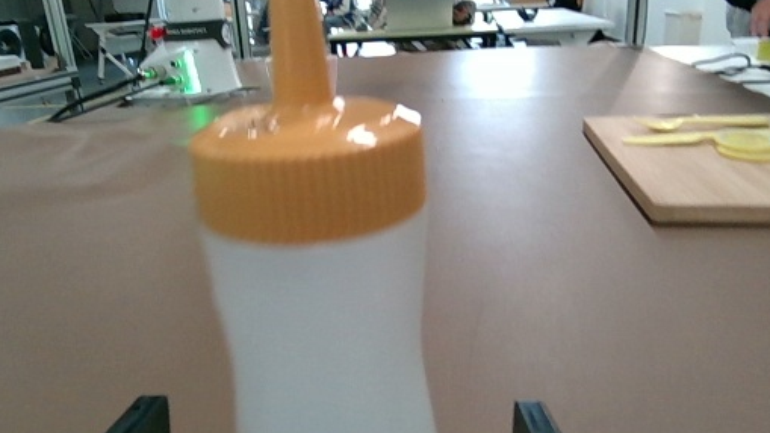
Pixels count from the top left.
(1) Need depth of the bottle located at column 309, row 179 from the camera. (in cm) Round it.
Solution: roughly 11 centimeters
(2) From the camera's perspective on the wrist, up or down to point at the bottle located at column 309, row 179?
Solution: up
